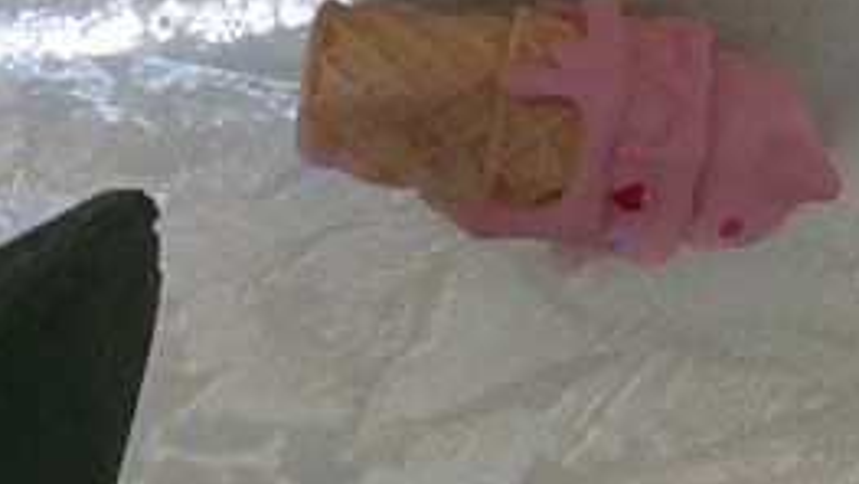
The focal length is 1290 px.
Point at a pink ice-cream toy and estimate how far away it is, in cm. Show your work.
Location: (586, 125)
Edges: (298, 129), (814, 129)
Size in pixels = 814 − 298 = 516 px
True size ≈ 6.8 cm
Distance = focal length × true size / size in pixels = 1290 × 6.8 / 516 = 17.0 cm
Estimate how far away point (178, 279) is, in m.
0.218
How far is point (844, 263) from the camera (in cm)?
20.4
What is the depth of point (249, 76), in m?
0.203
